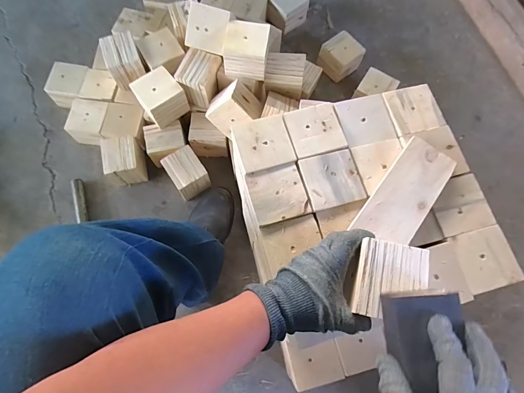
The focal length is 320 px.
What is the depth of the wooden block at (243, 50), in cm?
71.0
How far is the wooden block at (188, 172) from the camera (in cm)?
78.4
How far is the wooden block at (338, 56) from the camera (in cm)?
93.0
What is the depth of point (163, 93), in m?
0.722
